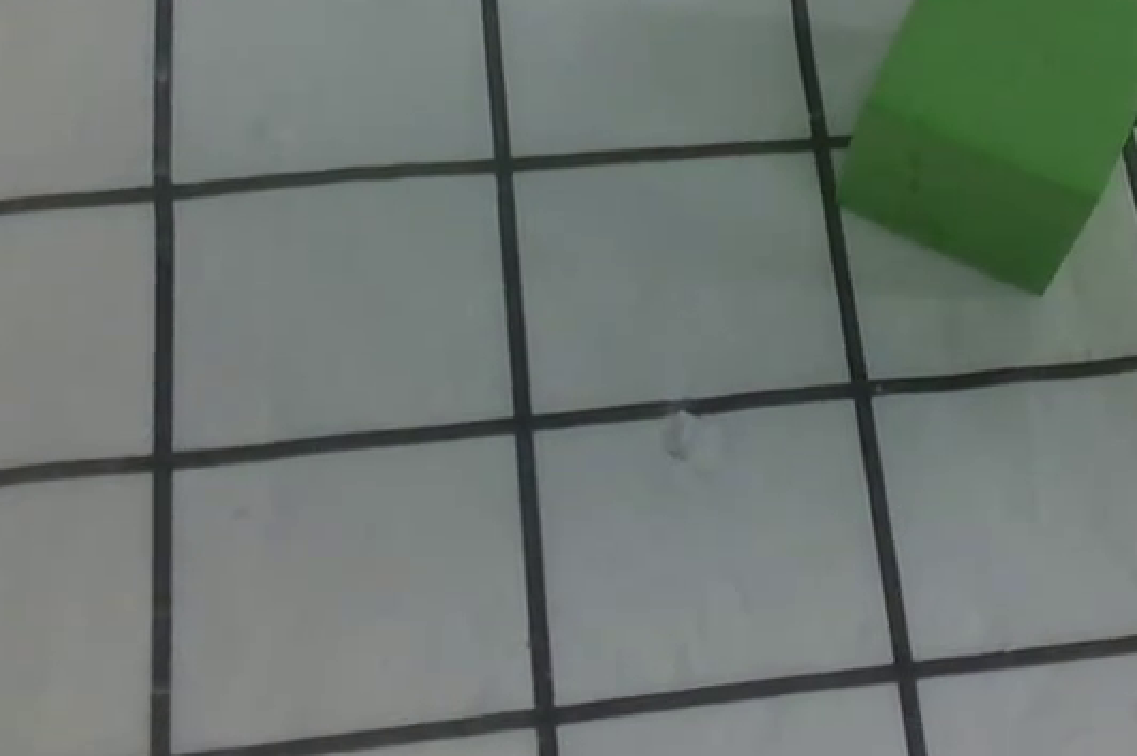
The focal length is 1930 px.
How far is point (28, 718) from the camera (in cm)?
24.9
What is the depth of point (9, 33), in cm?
29.1
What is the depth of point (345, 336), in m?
0.275
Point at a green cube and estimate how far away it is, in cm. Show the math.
Location: (1009, 97)
Edges: (886, 54), (1118, 157)
Apparent span = sqrt((1118 - 886)**2 + (157 - 54)**2) = 254 px
Real span ~ 3.4 cm
Depth = focal length * real span / apparent span = 1930 * 3.4 / 254 = 25.8 cm
